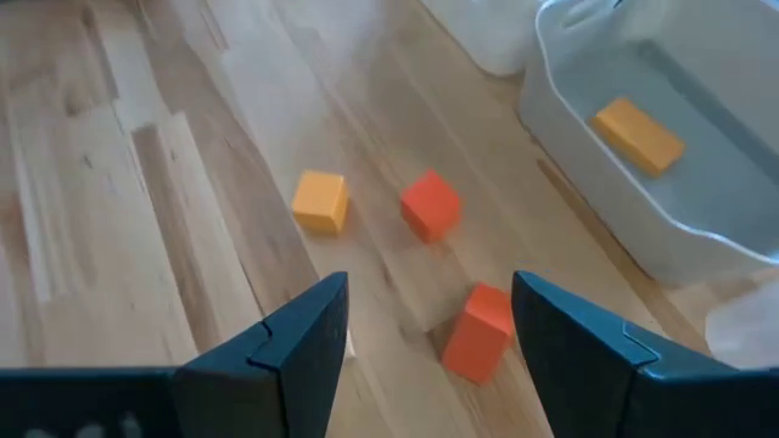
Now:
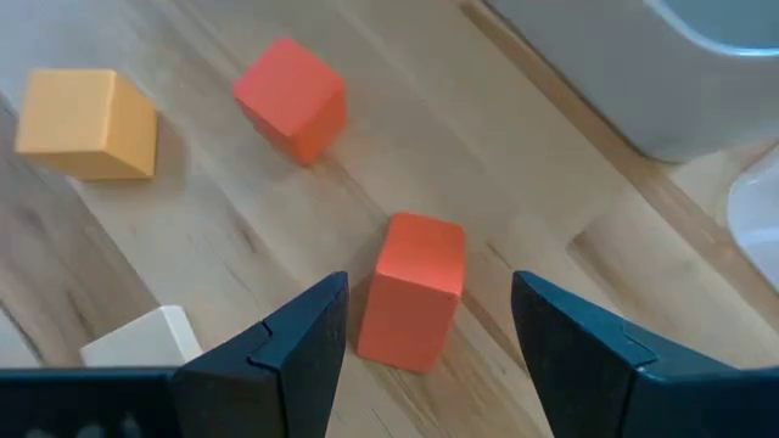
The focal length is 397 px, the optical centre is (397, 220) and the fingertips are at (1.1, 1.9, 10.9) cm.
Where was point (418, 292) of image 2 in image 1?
[486, 327]
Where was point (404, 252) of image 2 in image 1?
[479, 304]
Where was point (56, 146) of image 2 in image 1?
[310, 211]
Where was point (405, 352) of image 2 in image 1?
[471, 368]
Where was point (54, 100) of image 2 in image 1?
[312, 187]
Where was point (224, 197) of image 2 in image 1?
[378, 253]
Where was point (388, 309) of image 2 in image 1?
[466, 335]
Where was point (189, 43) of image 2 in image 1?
[373, 163]
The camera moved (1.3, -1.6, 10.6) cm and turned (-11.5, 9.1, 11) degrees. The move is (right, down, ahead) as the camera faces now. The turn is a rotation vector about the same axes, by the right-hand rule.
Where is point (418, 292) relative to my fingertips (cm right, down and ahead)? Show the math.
Match in image 1: (486, 327)
Lens distortion: small
Corrected for the turn = (486, 327) rotated by (11.5, -9.1, -11) degrees = (430, 232)
Parallax in y = 232 - 292 = -60 px
Pixels from centre = 232 - 220 = 12 px
Depth = (focal length * move down - pixels from centre * move ahead) / parallax = (397 * (-1.6) - 12 * 10.6) / (-60) = (-635.2 - 127.2) / (-60) = -762.4 / (-60) = 12.7 cm
Right of the camera = (x - centre x) * depth / focal length = (418 - 397) * 12.7 / 397 = 0.7 cm
Down from the camera = (y - centre y) * depth / focal length = (292 - 220) * 12.7 / 397 = 2.3 cm
Offset = (right, down, depth) - fingertips = (0.7, 2.3, 12.7) - (1.1, 1.9, 10.9) = (-0.4, 0.4, 1.8) cm
Between the fingers? no
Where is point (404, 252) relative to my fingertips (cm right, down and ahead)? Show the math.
Match in image 1: (479, 304)
Lens distortion: small
Corrected for the turn = (479, 304) rotated by (11.5, -9.1, -11) degrees = (420, 212)
Parallax in y = 212 - 252 = -40 px
Pixels from centre = 212 - 220 = -8 px
Depth = (focal length * move down - pixels from centre * move ahead) / parallax = (397 * (-1.6) - (-8) * 10.6) / (-40) = (-635.2 - (-84.8)) / (-40) = -550.4 / (-40) = 13.8 cm
Right of the camera = (x - centre x) * depth / focal length = (404 - 397) * 13.8 / 397 = 0.2 cm
Down from the camera = (y - centre y) * depth / focal length = (252 - 220) * 13.8 / 397 = 1.1 cm
Offset = (right, down, depth) - fingertips = (0.2, 1.1, 13.8) - (1.1, 1.9, 10.9) = (-0.9, -0.8, 2.9) cm
Between the fingers? no
